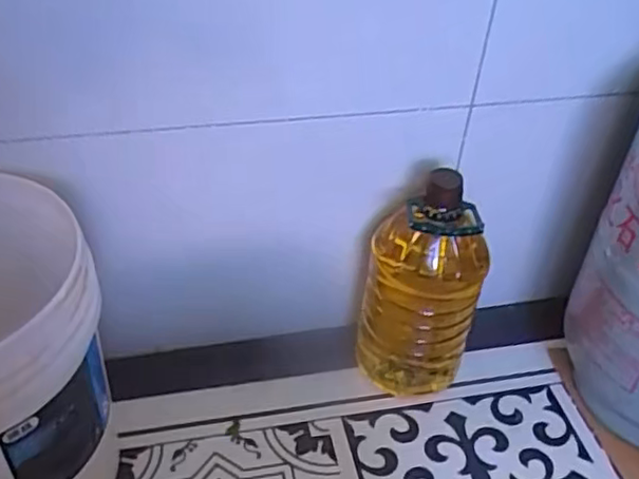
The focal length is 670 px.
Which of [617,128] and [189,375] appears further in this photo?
[189,375]

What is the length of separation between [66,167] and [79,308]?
0.843ft

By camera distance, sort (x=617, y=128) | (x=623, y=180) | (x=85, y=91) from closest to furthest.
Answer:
(x=85, y=91) → (x=623, y=180) → (x=617, y=128)

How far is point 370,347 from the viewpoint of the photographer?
38.10 inches

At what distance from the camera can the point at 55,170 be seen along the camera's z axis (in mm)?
814

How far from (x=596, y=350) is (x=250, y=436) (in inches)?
18.29

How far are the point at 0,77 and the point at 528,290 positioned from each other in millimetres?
827

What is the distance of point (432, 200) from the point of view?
2.546 ft

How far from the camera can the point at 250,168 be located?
0.841 m

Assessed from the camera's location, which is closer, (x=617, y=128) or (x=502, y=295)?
(x=617, y=128)

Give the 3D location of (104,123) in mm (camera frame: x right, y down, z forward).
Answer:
(-240, -129, 736)

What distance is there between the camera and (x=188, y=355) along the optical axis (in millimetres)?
998

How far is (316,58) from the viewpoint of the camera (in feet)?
1.862

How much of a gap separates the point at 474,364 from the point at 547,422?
12.8 cm

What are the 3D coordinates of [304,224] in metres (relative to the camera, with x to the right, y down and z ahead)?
(-0.022, -0.022, 0.963)

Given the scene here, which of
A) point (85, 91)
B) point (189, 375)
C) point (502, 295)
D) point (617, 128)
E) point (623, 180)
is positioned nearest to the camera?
point (85, 91)

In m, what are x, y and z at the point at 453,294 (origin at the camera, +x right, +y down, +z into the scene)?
(0.168, 0.070, 0.847)

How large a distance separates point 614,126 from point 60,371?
0.726 meters

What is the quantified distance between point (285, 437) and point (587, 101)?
59.1cm

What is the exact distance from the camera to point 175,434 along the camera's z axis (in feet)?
3.003

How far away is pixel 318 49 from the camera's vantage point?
0.544 m

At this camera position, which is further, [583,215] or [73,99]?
[583,215]

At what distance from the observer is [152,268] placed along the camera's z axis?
3.301 feet
